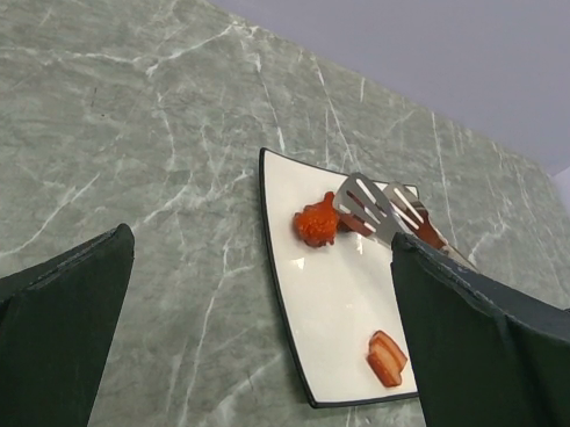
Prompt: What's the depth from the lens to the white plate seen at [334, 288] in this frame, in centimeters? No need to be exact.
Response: Approximately 38 cm.

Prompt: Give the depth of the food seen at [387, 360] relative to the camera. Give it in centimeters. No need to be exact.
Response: Approximately 36 cm.

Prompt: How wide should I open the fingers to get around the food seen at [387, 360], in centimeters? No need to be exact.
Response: Approximately 4 cm.

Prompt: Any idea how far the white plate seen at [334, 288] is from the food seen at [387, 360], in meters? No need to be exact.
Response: Approximately 0.07 m.

